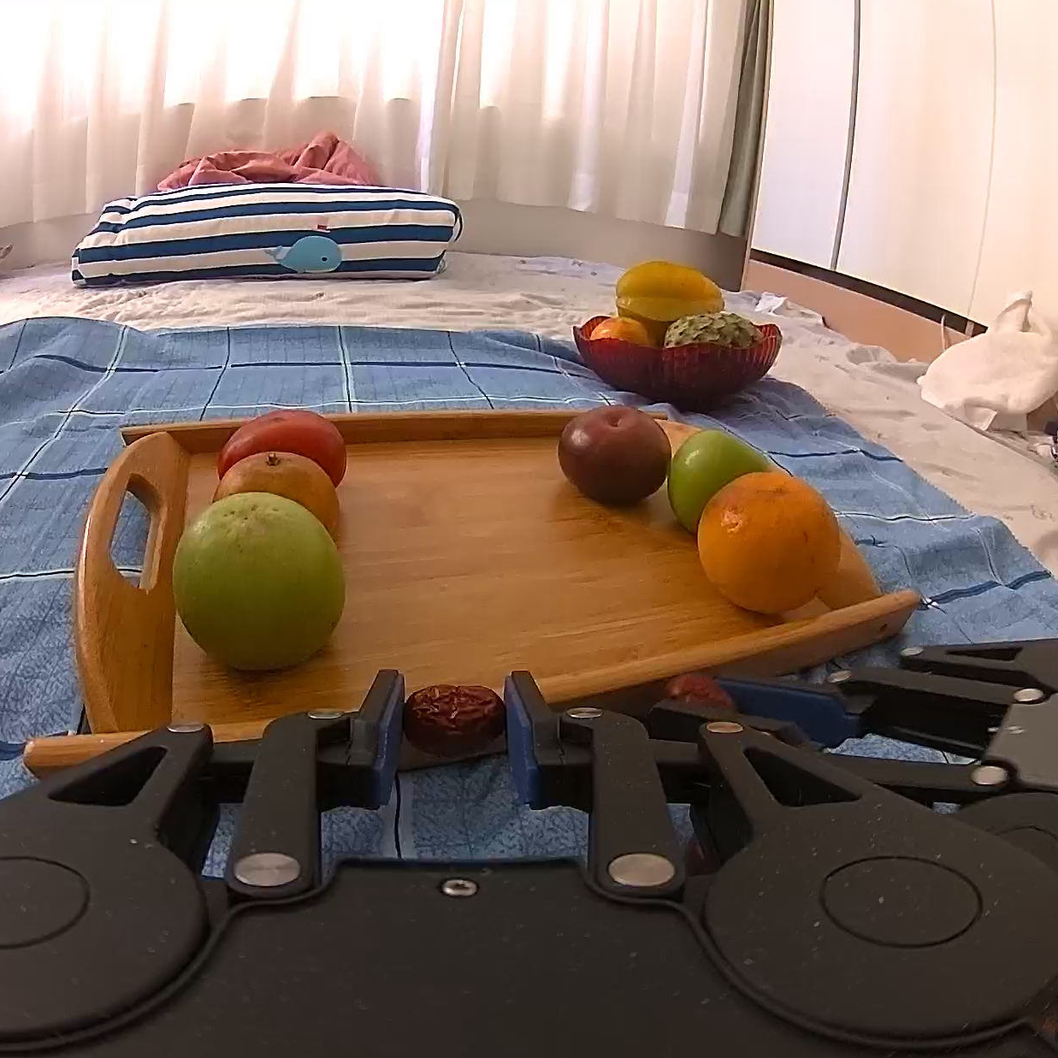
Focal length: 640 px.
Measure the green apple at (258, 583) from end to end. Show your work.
True size ≈ 6.0 cm
Edge pixels: (258, 493), (258, 670)
Apparent size = 670 - 493 = 177 px
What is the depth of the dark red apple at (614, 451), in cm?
36.5
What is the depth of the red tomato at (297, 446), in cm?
32.3
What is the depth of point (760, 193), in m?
1.43
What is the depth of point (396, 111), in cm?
139.0
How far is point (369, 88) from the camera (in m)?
1.35
